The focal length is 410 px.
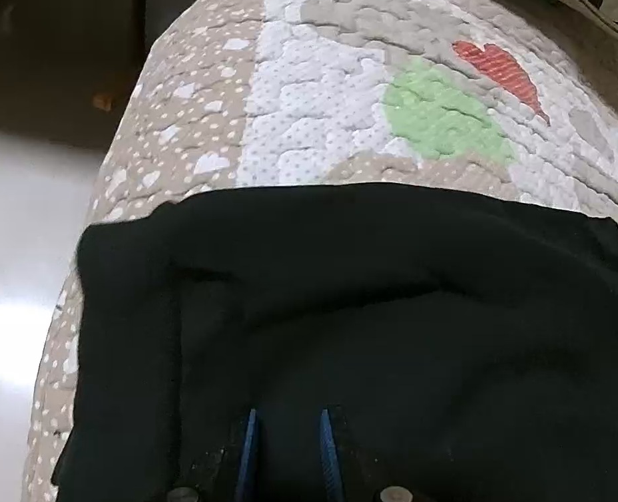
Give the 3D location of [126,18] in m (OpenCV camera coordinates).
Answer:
(-0.250, -0.343, 0.477)

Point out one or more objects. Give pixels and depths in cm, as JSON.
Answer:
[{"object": "black pants", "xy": [425, 329], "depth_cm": 13.8}, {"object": "quilted bedspread", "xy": [358, 82], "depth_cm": 21.0}]

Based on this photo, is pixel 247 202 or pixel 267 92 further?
pixel 267 92

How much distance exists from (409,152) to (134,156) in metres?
0.14

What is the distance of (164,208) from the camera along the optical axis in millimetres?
147

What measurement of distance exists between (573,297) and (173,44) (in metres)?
0.28

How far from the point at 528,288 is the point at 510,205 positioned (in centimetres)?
5.3

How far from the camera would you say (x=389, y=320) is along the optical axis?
13.8 centimetres

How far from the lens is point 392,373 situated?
12.7 cm

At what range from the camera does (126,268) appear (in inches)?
5.25

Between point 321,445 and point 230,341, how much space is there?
43 millimetres

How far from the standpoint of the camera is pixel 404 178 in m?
0.19

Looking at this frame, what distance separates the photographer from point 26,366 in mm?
381

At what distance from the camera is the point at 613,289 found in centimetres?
18.4

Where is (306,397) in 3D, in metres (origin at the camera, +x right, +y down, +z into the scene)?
(-0.001, 0.044, 0.119)

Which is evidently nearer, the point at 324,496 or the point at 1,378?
the point at 324,496

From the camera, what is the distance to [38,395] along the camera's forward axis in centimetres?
14.3

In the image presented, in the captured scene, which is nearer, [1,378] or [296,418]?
[296,418]
